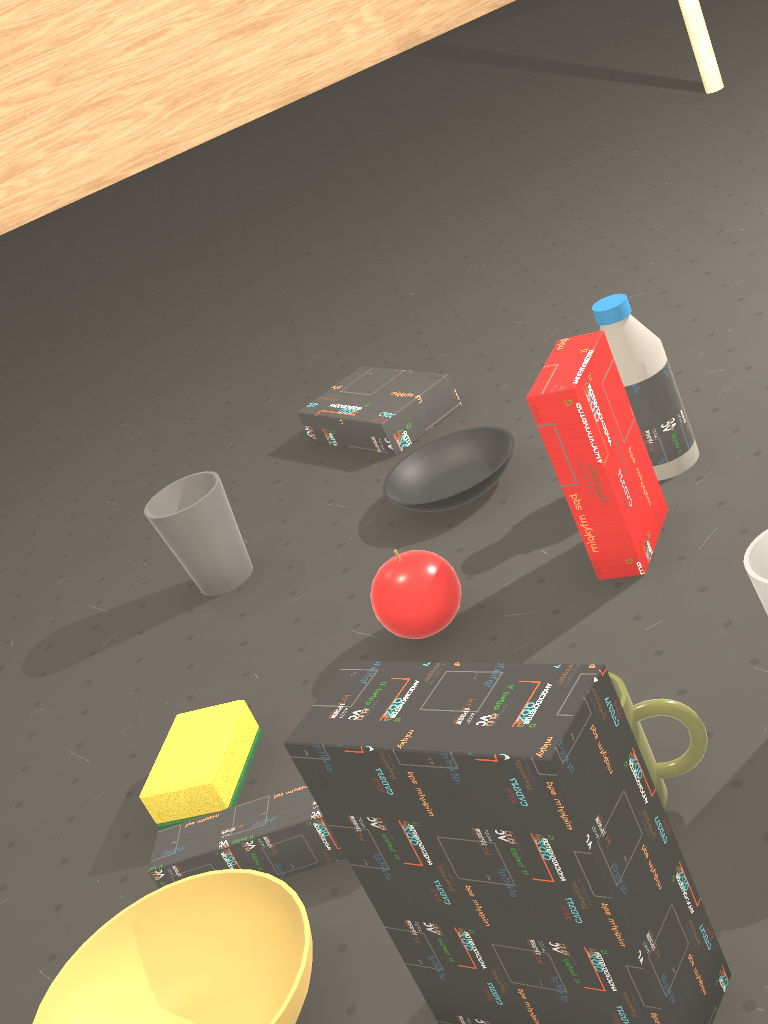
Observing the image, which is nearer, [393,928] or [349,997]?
[393,928]

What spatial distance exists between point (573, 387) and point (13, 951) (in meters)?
0.570

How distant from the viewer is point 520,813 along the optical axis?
63.0 cm

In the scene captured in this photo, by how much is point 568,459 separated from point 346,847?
0.423 m

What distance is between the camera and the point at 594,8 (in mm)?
3079

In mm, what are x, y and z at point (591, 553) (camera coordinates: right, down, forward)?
(162, 32, 1090)

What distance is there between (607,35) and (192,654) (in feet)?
6.461

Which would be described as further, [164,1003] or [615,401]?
[615,401]

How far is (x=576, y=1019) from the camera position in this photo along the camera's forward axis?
27.87 inches

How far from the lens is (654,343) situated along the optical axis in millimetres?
1157

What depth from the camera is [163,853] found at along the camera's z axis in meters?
0.954

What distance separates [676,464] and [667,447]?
1.9cm

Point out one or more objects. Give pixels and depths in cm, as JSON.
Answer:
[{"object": "sponge", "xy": [201, 764], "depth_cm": 103.7}]

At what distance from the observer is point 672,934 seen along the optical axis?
67.9 centimetres

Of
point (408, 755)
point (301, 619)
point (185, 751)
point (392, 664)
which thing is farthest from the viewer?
point (301, 619)

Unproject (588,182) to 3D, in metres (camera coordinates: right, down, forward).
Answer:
(0.294, -0.474, 2.008)

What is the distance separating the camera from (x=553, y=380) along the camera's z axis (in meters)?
1.036

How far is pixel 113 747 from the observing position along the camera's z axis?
3.883 ft
